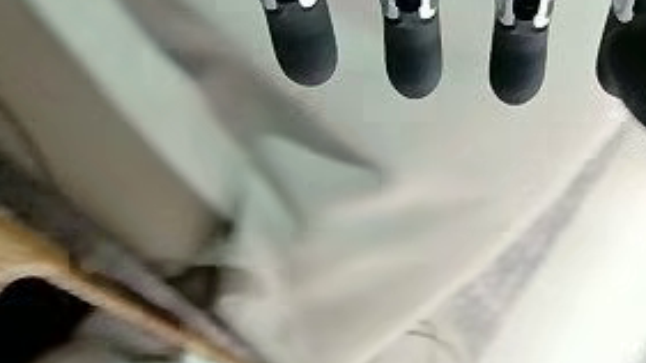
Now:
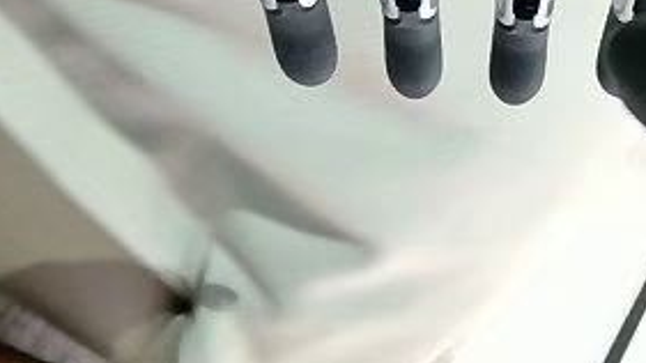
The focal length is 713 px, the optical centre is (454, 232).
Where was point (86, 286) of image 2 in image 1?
[140, 201]
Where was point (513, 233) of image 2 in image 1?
[528, 171]
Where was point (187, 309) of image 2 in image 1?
[228, 232]
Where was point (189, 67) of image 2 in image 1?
out of view
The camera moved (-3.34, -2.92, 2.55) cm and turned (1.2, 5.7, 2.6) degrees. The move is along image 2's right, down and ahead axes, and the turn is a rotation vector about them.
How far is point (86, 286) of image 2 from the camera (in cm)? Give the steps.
Same point in image 1: (140, 201)
Lens distortion: small
With the camera's turn undone = (140, 201) rotated by (-1.2, -5.7, -2.6) degrees = (51, 231)
Shift in y = 231 − 286 = -55 px
Pixels from centre = 231 − 232 = -1 px
Depth = (focal length × move down − pixels from centre × move ahead) ÷ shift = (713 × (-2.92) − (-1) × 2.55) ÷ (-55) = (-2081.96 − (-2.55)) ÷ (-55) = -2079.41 ÷ (-55) = 37.8 cm
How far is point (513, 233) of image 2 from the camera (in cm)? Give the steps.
Same point in image 1: (528, 171)
Lens distortion: small
With the camera's turn undone = (528, 171) rotated by (-1.2, -5.7, -2.6) degrees = (454, 185)
Shift in x = 454 − 513 = -59 px
Pixels from centre = 454 − 454 = 0 px
Depth = (focal length × move right − pixels from centre × move ahead) ÷ shift = (713 × (-3.34) − 0 × 2.55) ÷ (-59) = (-2381.42 − 0) ÷ (-59) = -2381.42 ÷ (-59) = 40.4 cm
